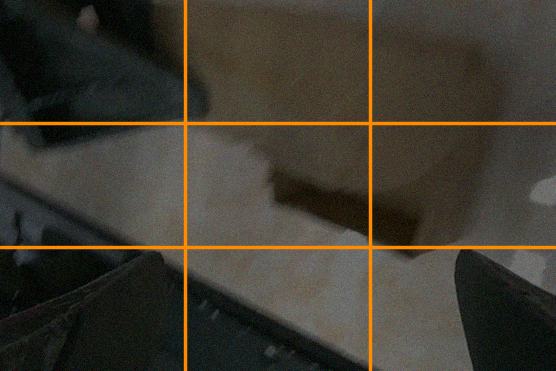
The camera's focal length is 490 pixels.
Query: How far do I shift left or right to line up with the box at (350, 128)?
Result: About 13 mm right.
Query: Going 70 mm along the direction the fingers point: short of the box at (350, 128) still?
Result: No.
